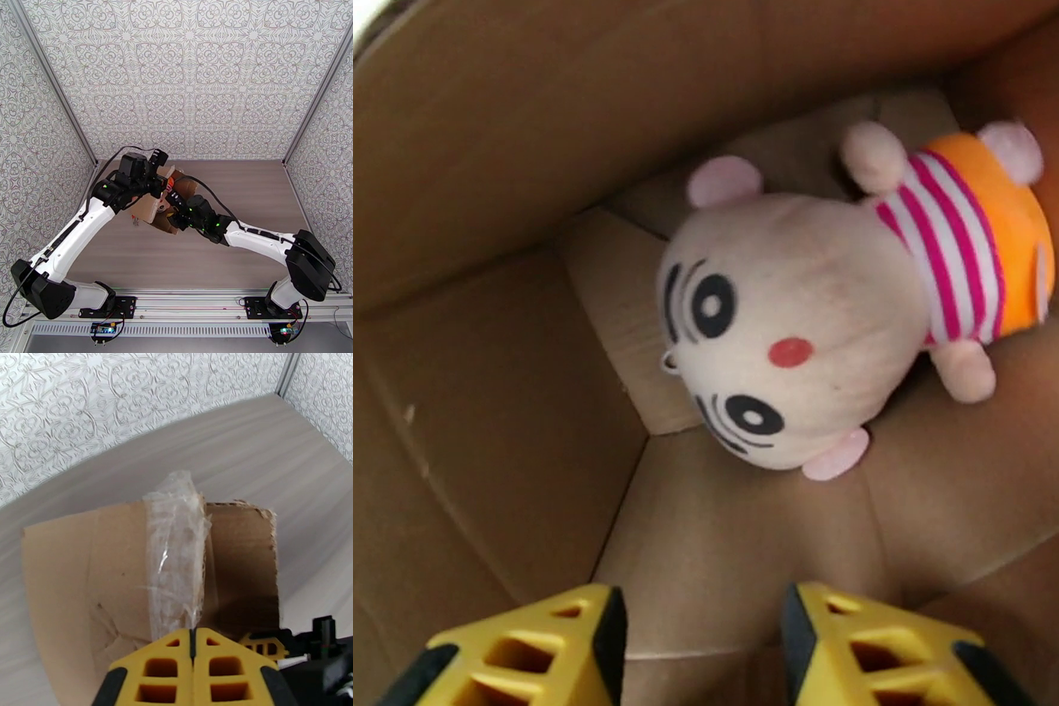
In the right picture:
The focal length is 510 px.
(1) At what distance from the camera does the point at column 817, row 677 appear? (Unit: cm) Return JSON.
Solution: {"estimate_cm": 6.4}
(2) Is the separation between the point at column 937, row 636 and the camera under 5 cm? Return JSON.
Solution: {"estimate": false}
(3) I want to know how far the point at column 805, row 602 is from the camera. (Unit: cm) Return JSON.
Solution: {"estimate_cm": 7.9}
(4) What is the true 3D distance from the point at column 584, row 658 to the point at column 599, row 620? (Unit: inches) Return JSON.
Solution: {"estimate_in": 0.4}
